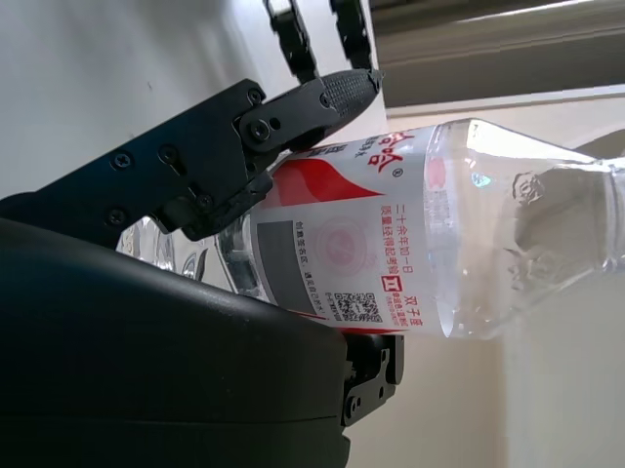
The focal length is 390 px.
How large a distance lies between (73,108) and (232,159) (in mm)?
180

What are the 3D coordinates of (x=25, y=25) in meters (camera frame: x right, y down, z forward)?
(-0.142, -0.101, 0.183)

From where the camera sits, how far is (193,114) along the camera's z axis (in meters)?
0.08

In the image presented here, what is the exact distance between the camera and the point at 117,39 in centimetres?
23.0

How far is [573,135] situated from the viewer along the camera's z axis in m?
0.82

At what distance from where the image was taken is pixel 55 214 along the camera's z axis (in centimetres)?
6.6

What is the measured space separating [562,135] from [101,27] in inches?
35.76

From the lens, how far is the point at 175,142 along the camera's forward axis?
0.254 ft

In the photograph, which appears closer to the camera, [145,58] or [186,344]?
[186,344]

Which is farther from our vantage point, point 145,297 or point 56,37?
point 56,37

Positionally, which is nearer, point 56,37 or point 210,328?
point 210,328

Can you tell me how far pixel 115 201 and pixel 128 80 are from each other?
210 millimetres

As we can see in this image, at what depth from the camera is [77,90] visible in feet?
0.69

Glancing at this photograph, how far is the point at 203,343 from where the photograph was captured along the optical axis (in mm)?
62

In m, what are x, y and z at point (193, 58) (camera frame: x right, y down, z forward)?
(-0.097, -0.135, 0.293)

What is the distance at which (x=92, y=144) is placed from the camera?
0.22 m

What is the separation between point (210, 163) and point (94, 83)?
0.19m
